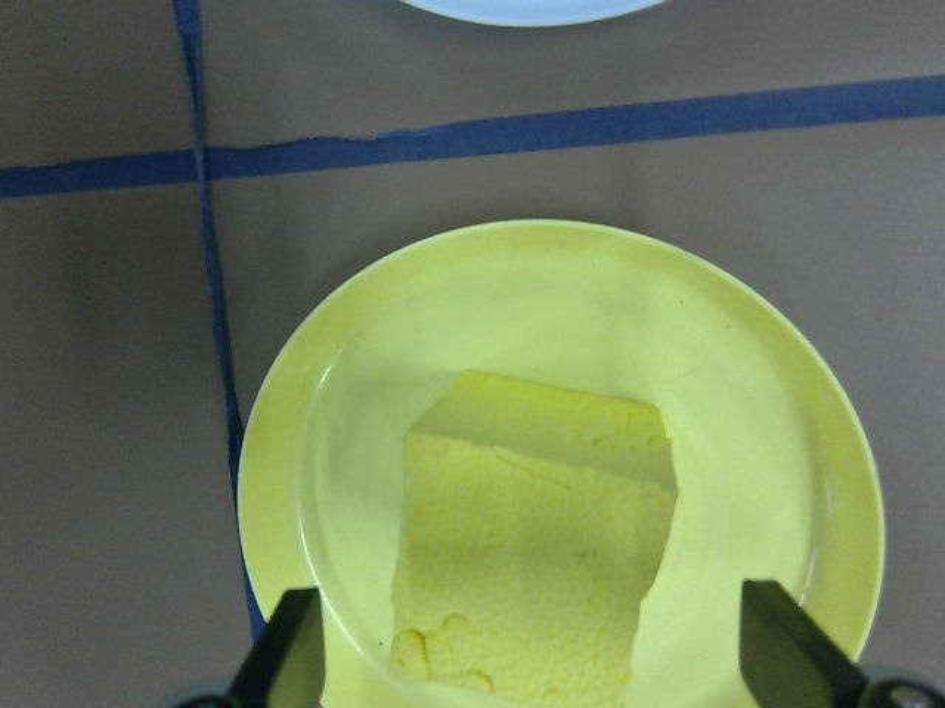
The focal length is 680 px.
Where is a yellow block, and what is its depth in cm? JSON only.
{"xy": [532, 546], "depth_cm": 18.2}
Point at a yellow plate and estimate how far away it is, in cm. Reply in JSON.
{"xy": [592, 279], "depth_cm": 19.7}
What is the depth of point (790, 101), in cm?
18.8
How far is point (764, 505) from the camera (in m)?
0.20
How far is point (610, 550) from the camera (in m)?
0.18
